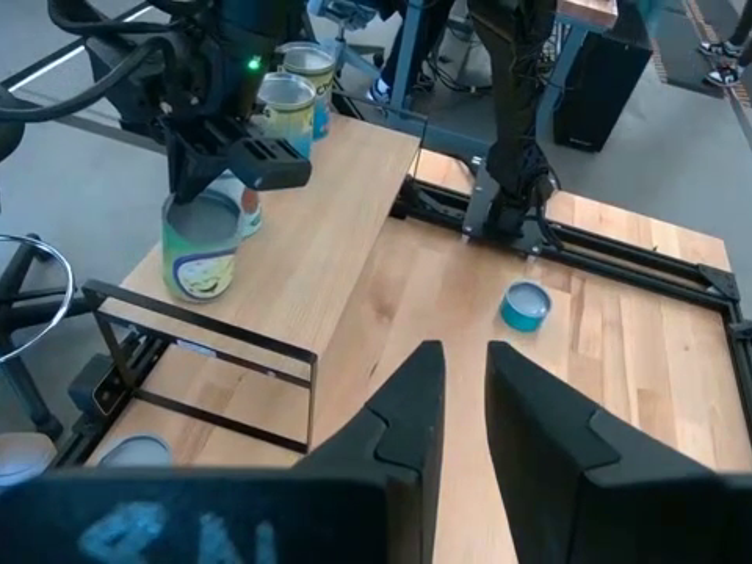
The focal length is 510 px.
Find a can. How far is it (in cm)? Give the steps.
Position in the image: (287, 94)
Endpoints: (262, 113), (312, 116)
Apparent size = √((312 − 262)² + (116 − 113)²) = 50 px
Actual size ≈ 5.2 cm
Distance = focal length × actual size / apparent size = 510 × 5.2 / 50 = 53.0 cm
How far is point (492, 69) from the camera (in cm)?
56.3
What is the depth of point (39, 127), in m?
1.987
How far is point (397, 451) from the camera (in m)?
0.061
